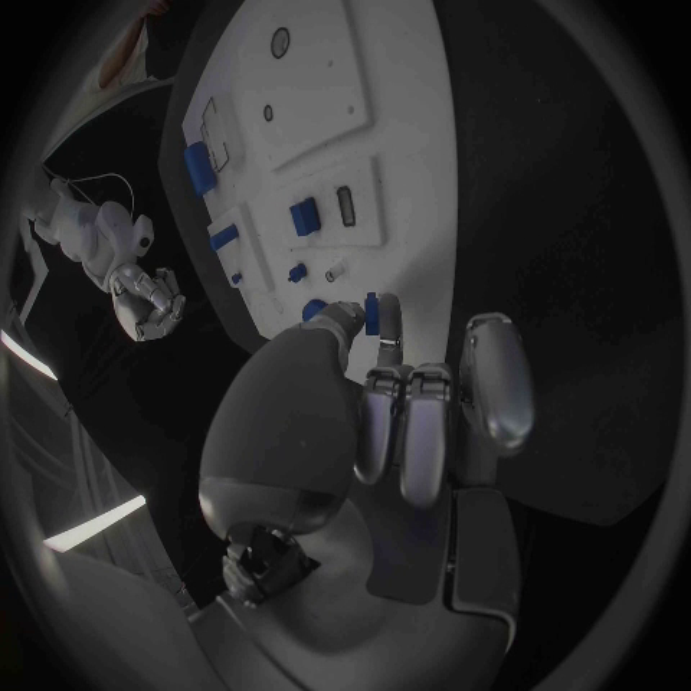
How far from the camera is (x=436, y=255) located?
0.398ft

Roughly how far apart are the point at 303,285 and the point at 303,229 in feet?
0.291

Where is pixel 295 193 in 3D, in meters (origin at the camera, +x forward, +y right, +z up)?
(0.147, -0.047, 0.106)

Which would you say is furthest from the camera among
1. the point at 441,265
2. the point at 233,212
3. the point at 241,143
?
the point at 233,212

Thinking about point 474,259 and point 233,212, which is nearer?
point 474,259

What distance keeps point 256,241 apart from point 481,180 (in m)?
0.248

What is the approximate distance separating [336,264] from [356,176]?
0.071 metres

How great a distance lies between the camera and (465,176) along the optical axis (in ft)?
0.285

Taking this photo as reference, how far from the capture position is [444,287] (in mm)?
130

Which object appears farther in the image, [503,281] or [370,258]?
[370,258]

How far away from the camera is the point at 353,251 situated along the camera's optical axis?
16.1 cm

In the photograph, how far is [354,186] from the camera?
118 millimetres

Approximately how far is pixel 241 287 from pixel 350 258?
24.1 cm

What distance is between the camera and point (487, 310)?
12.5 centimetres

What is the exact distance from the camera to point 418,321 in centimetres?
16.1

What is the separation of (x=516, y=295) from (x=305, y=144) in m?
0.176

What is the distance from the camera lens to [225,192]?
0.212 meters

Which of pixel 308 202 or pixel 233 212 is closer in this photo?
pixel 308 202

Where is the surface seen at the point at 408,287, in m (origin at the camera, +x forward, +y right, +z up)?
(0.149, 0.047, 0.038)

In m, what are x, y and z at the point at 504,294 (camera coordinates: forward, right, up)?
(0.111, 0.110, 0.029)

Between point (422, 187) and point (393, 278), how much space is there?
6.3cm

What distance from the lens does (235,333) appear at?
581mm

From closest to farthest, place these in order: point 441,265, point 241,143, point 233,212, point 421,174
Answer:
point 421,174 → point 441,265 → point 241,143 → point 233,212
